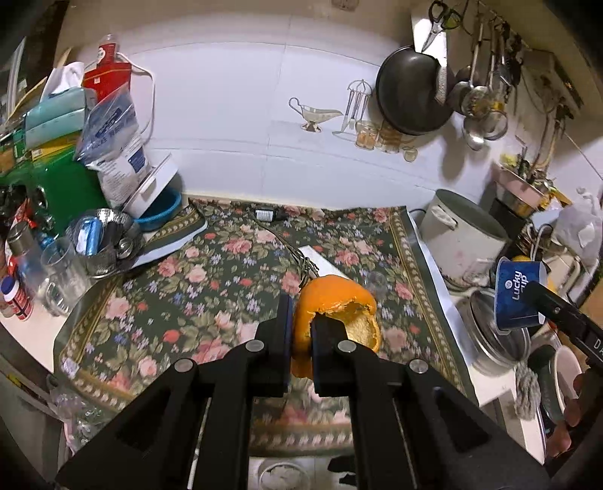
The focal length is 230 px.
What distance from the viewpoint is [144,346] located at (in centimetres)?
27.5

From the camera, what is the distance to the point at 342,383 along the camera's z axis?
6.3 centimetres

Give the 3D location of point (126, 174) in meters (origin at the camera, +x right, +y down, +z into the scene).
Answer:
(-0.385, -0.151, 0.385)

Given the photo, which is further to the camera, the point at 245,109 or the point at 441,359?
the point at 245,109

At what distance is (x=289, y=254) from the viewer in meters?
0.523

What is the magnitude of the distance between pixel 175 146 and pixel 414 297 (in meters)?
0.710

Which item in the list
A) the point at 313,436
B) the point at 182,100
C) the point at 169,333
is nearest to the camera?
the point at 313,436

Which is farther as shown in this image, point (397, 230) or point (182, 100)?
point (397, 230)

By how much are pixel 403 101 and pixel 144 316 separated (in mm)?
671

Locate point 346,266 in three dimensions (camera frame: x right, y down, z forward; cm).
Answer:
(10.4, 5.5, 52.6)

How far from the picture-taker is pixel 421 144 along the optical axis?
0.532 m

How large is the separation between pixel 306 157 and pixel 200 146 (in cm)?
28.0

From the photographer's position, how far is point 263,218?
23.38 inches

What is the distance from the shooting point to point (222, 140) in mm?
517

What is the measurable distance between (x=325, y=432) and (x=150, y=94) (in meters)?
0.790

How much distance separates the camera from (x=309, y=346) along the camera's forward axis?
91 mm

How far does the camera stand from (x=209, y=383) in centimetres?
6.0

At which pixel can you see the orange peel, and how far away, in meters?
(335, 302), 0.103 meters
